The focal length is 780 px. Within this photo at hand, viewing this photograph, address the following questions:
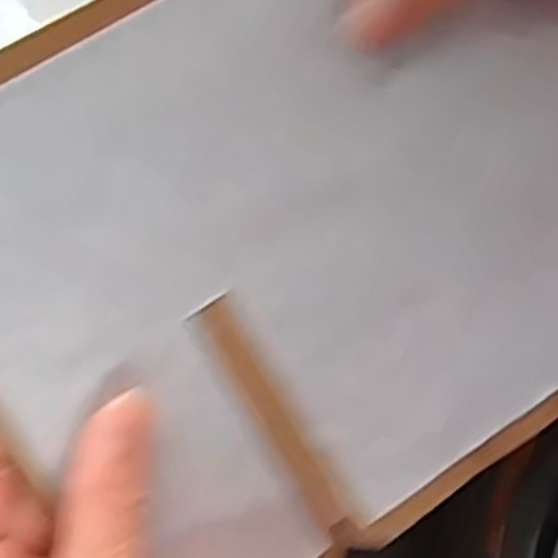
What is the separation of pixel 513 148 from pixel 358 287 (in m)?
0.07

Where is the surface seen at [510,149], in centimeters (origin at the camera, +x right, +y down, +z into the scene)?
(8.0, -4.5, 27.4)

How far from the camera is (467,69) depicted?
0.866 feet

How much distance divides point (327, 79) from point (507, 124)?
6.6 centimetres

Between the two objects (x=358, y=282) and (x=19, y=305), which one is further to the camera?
(x=358, y=282)

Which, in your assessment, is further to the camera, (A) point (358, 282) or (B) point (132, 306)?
(A) point (358, 282)

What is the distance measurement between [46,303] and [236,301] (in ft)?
0.20

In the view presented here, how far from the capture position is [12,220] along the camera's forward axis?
0.710 ft

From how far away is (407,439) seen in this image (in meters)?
0.27

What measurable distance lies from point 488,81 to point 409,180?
1.68 inches

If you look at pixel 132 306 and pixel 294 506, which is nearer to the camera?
pixel 132 306

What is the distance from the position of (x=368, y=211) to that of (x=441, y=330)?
47 millimetres

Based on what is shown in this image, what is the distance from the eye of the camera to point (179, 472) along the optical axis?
0.25 metres

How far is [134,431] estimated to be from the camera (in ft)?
0.75

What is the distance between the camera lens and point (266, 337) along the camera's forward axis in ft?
0.83

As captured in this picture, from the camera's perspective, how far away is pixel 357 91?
0.850 feet

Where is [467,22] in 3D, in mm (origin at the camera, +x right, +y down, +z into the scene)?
(61, -84, 256)

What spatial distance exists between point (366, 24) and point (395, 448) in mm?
140

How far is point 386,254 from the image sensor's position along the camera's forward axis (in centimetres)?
26.3

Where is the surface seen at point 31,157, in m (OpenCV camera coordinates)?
(-0.070, -0.034, 0.216)

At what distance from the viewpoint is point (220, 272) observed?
0.24 meters
